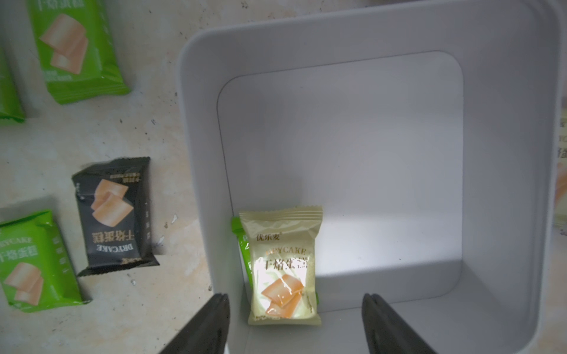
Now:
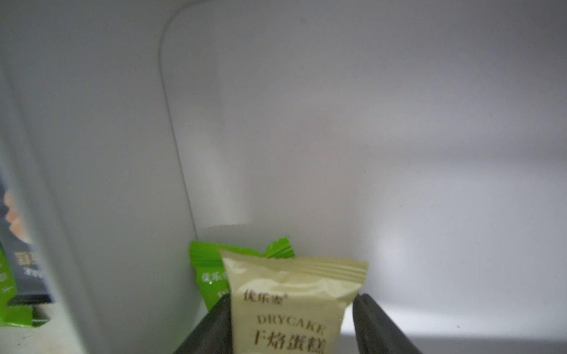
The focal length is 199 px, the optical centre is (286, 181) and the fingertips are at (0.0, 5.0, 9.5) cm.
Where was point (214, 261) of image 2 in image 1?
[242, 228]
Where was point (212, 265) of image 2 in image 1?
[242, 231]
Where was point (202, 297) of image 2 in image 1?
[241, 254]
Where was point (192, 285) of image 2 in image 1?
[236, 247]
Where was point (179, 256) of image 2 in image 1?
[226, 230]
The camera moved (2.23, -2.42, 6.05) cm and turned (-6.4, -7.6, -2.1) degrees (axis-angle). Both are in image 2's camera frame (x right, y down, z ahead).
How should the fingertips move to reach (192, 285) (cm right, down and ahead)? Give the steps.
Same point in image 1: (236, 247)
Lens distortion: small
Corrected for the turn = (236, 247) rotated by (6.4, 7.6, 2.1) degrees = (263, 221)
Shift in x = 263 - 192 = 71 px
Pixels from centre = 263 - 286 = -23 px
Depth = (focal length × move right - pixels from centre × move ahead) / shift = (199 × 2.23 - (-23) × 6.05) / 71 = (443.77 - (-139.15)) / 71 = 582.92 / 71 = 8.2 cm
Right of the camera ≈ -3.9 cm
Down from the camera ≈ 4.0 cm
From the fingertips = (right, down, depth) - fingertips = (-3.9, 4.0, 8.2) - (0.0, 5.0, 9.5) = (-3.9, -1.0, -1.3) cm
Is that point where the fingertips would close? maybe
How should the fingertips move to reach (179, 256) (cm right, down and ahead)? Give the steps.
Same point in image 1: (226, 230)
Lens distortion: small
Corrected for the turn = (226, 230) rotated by (6.4, 7.6, 2.1) degrees = (254, 204)
Shift in x = 254 - 179 = 75 px
Pixels from centre = 254 - 286 = -32 px
Depth = (focal length × move right - pixels from centre × move ahead) / shift = (199 × 2.23 - (-32) × 6.05) / 75 = (443.77 - (-193.6)) / 75 = 637.37 / 75 = 8.5 cm
Right of the camera ≈ -4.6 cm
Down from the camera ≈ 3.0 cm
From the fingertips = (right, down, depth) - fingertips = (-4.6, 3.0, 8.5) - (0.0, 5.0, 9.5) = (-4.6, -2.0, -1.0) cm
Is that point where the fingertips would close? no
